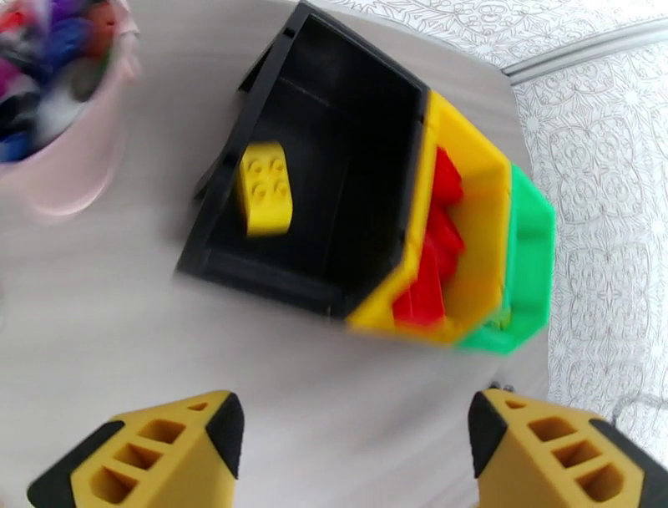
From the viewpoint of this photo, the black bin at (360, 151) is 0.274 meters away.
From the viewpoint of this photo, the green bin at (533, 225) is 0.377 meters away.
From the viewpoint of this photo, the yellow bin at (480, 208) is 0.309 meters away.
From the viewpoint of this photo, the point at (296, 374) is 0.249 meters away.
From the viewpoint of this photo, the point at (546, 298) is 0.341 meters away.
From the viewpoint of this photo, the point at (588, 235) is 0.483 meters away.
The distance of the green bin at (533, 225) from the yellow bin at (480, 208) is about 0.122 meters.
